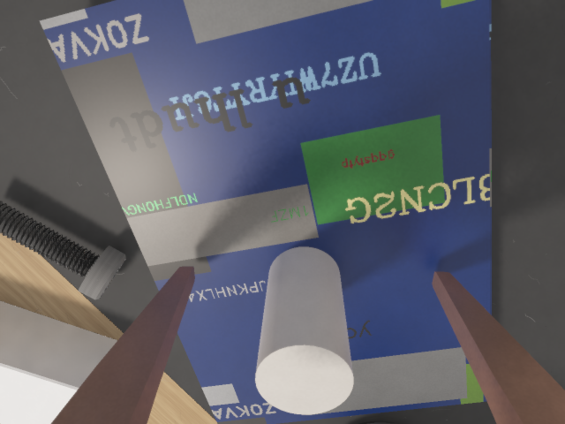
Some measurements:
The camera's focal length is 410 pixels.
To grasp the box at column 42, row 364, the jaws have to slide left.
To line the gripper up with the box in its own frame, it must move 0.05 m down.
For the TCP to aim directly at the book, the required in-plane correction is 0.01 m to the left and 0.04 m up.
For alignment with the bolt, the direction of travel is left.
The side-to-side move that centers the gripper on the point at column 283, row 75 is 0.01 m to the left.
